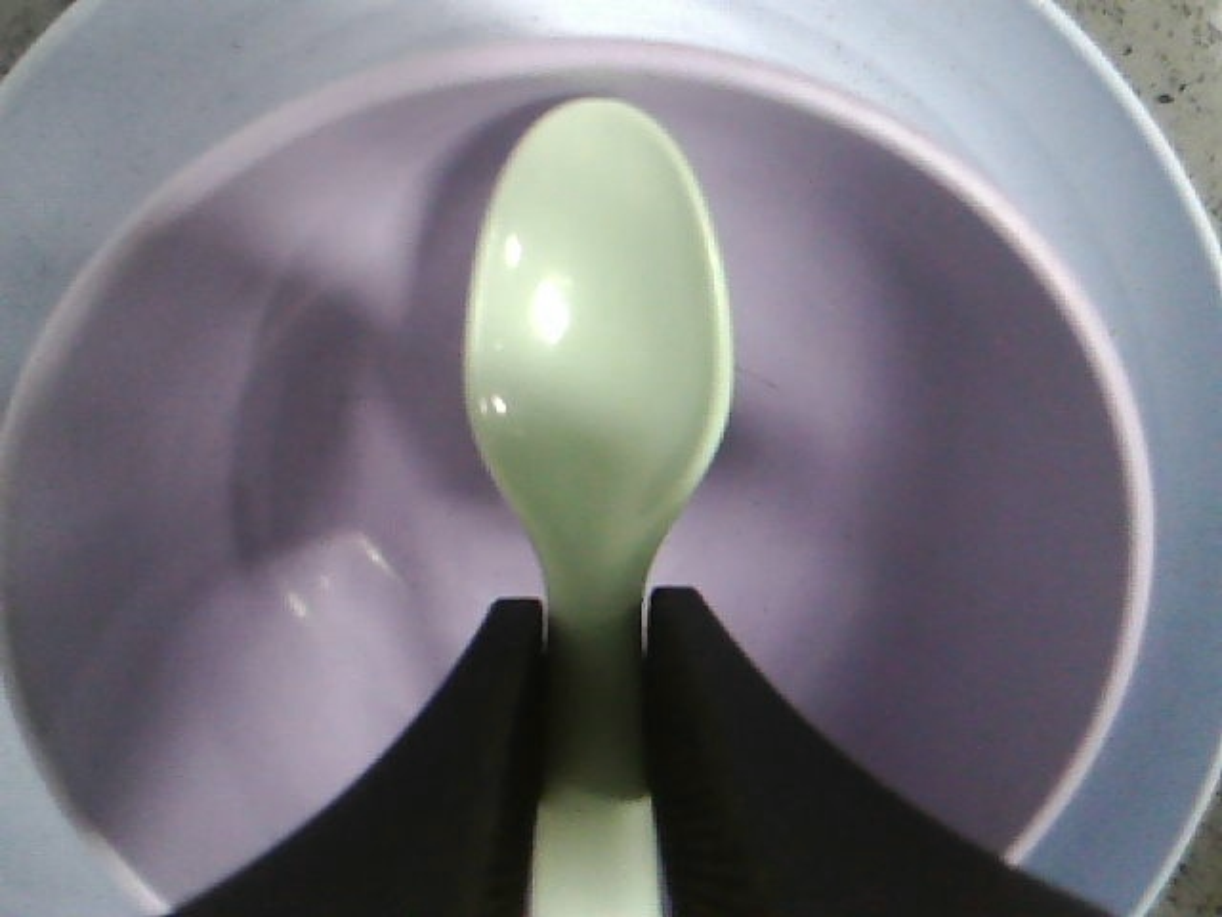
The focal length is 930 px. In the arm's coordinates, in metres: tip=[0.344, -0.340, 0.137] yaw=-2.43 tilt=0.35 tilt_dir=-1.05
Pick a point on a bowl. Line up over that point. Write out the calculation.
Bowl: pixel (260, 535)
Spot straight below the gripper: (591, 649)
Gap right in the picture ≈ -0.052 m
Gap up in the picture ≈ 0.008 m
Picture right, in the arm's axes = (cos(yaw), sin(yaw)) = (cos(-2.43), sin(-2.43)) = (-0.757, -0.653)
Picture up, in the arm's axes = (-sin(yaw), cos(yaw)) = (0.653, -0.757)
Move = gap right * picture right + gap up * picture up = -0.052 * (-0.757, -0.653) + 0.008 * (0.653, -0.757) = (0.045, 0.028) m
Goal = tip + move = (0.344, -0.340) + (0.045, 0.028) = (0.389, -0.312) m
Distance to move = sqrt(0.045^2 + 0.028^2) = 0.053 m
Already lined up (within 0.02 m)? 0.053 >= 0.02, so no
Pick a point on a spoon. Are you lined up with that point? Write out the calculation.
Spoon: pixel (600, 362)
Spot straight below the gripper: (591, 649)
Gap right in the picture ≈ 0.001 m
Gap up in the picture ≈ 0.038 m
Picture right, in the arm's axes = (cos(yaw), sin(yaw)) = (cos(-2.43), sin(-2.43)) = (-0.757, -0.653)
Picture up, in the arm's axes = (-sin(yaw), cos(yaw)) = (0.653, -0.757)
Move = gap right * picture right + gap up * picture up = 0.001 * (-0.757, -0.653) + 0.038 * (0.653, -0.757) = (0.024, -0.029) m
Goal = tip + move = (0.344, -0.340) + (0.024, -0.029) = (0.368, -0.369) m
Distance to move = sqrt(0.024^2 + (-0.029)^2) = 0.038 m
Lined up (within 0.02 m)? 0.038 >= 0.02, so no
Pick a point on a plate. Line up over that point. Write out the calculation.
Plate: pixel (999, 81)
Spot straight below the gripper: (591, 649)
Gap right in the picture ≈ 0.073 m
Gap up in the picture ≈ 0.088 m
Picture right, in the arm's axes = (cos(yaw), sin(yaw)) = (cos(-2.43), sin(-2.43)) = (-0.757, -0.653)
Picture up, in the arm's axes = (-sin(yaw), cos(yaw)) = (0.653, -0.757)
Move = gap right * picture right + gap up * picture up = 0.073 * (-0.757, -0.653) + 0.088 * (0.653, -0.757) = (0.002, -0.114) m
Goal = tip + move = (0.344, -0.340) + (0.002, -0.114) = (0.346, -0.454) m
Distance to move = sqrt(0.002^2 + (-0.114)^2) = 0.114 m
Already lined up (within 0.02 m)? 0.114 >= 0.02, so no
